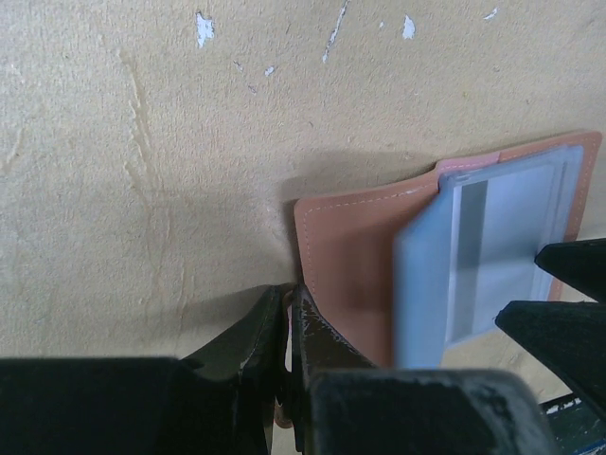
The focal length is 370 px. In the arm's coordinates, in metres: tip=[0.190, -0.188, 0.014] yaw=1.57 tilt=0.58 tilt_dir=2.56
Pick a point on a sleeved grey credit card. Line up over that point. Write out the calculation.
Sleeved grey credit card: pixel (464, 258)
Where the gripper would land: (284, 287)
Gap right in the picture ≈ 0.084 m
Gap up in the picture ≈ 0.005 m
Picture right, in the arm's axes = (cos(yaw), sin(yaw)) = (cos(1.57), sin(1.57)) = (0.001, 1.000)
Picture up, in the arm's axes = (-sin(yaw), cos(yaw)) = (-1.000, 0.001)
Move = gap right × picture right + gap up × picture up = 0.084 × (0.001, 1.000) + 0.005 × (-1.000, 0.001) = (-0.005, 0.084) m
Target = tip + move = (0.190, -0.188) + (-0.005, 0.084) = (0.185, -0.104) m
Distance to move = √((-0.005)² + 0.084²) = 0.084 m
Lined up before moving (within 0.02 m)? 0.084 ≥ 0.02, so no
